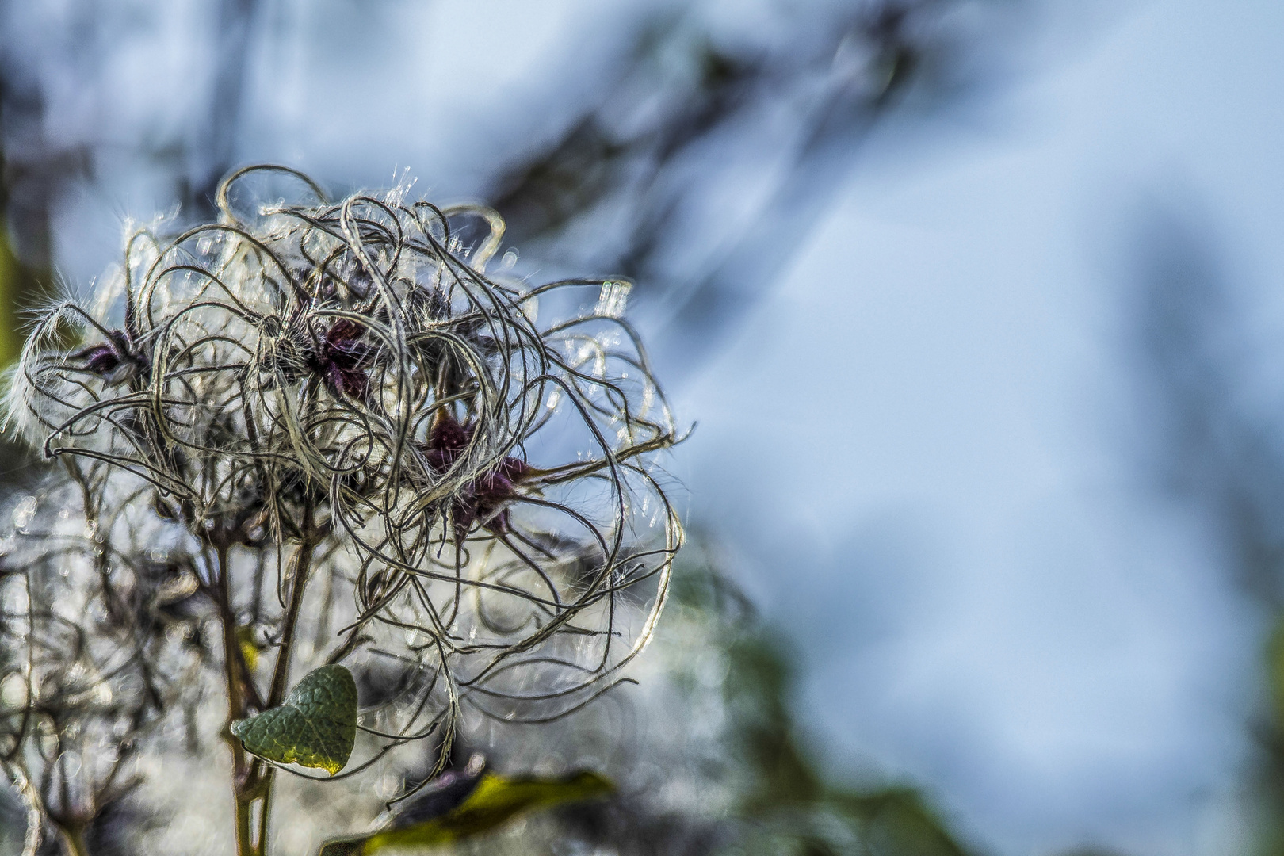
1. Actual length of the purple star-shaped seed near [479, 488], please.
1 cm or so.
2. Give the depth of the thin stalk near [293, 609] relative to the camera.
Around 9 cm.
